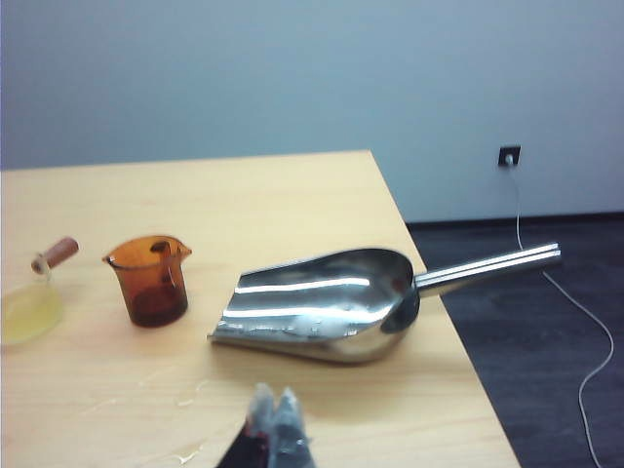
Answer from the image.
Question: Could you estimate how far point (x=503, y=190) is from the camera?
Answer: approx. 2.03 m

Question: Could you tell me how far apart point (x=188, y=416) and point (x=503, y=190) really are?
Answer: approx. 1.99 m

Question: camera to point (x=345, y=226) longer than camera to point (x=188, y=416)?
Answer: yes

